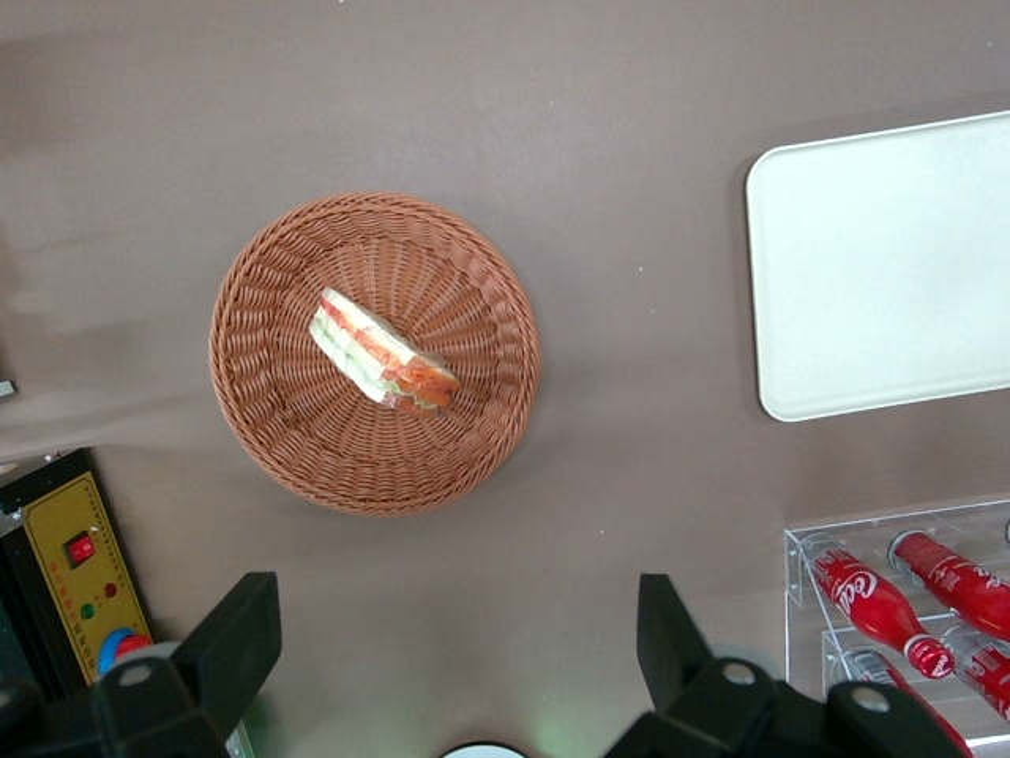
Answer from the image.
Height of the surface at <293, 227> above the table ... 48 mm
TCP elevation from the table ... 448 mm
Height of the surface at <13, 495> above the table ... 107 mm
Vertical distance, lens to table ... 596 mm
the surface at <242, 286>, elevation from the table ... 45 mm
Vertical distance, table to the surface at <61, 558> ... 90 mm
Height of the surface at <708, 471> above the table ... 0 mm
